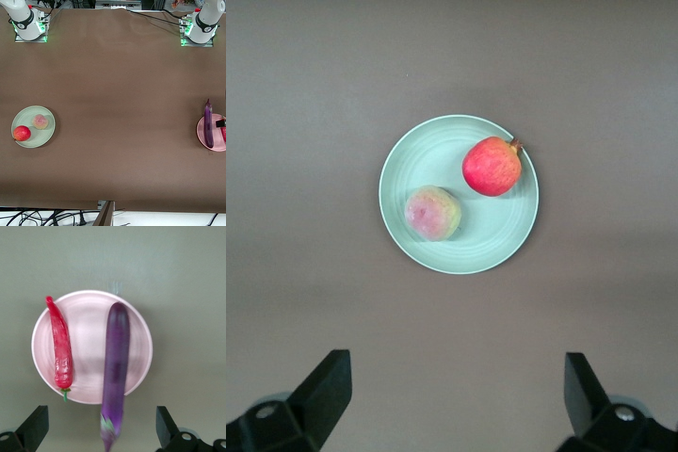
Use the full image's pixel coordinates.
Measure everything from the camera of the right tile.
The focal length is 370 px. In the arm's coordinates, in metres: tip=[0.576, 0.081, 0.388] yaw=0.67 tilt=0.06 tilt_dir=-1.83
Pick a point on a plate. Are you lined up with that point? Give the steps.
Plate: pixel (492, 231)
Where the gripper would land: (487, 228)
Offset right in the picture ≈ 0.006 m
Offset up in the picture ≈ -0.004 m
Picture right, in the arm's axes = (cos(yaw), sin(yaw)) = (cos(0.67), sin(0.67)) = (0.784, 0.621)
Picture up, in the arm's axes = (-sin(yaw), cos(yaw)) = (-0.621, 0.784)
Move = offset right * picture right + offset up * picture up = 0.006 * (0.784, 0.621) + (-0.004) * (-0.621, 0.784) = (0.007, 0.001) m
Target = tip + move = (0.576, 0.081) + (0.007, 0.001) = (0.583, 0.082) m
Length of the move = sqrt(0.007^2 + 0.001^2) = 0.007 m
Lined up (within 0.02 m)? 0.007 < 0.02, so yes
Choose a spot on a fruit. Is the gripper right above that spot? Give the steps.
Fruit: pixel (492, 164)
Where the gripper would land: (487, 228)
Offset right in the picture ≈ 0.009 m
Offset up in the picture ≈ 0.091 m
Picture right, in the arm's axes = (cos(yaw), sin(yaw)) = (cos(0.67), sin(0.67)) = (0.784, 0.621)
Picture up, in the arm's axes = (-sin(yaw), cos(yaw)) = (-0.621, 0.784)
Move = offset right * picture right + offset up * picture up = 0.009 * (0.784, 0.621) + 0.091 * (-0.621, 0.784) = (-0.049, 0.077) m
Target = tip + move = (0.576, 0.081) + (-0.049, 0.077) = (0.527, 0.158) m
Length of the move = sqrt((-0.049)^2 + 0.077^2) = 0.091 m
Lined up (within 0.02 m)? 0.091 >= 0.02, so no
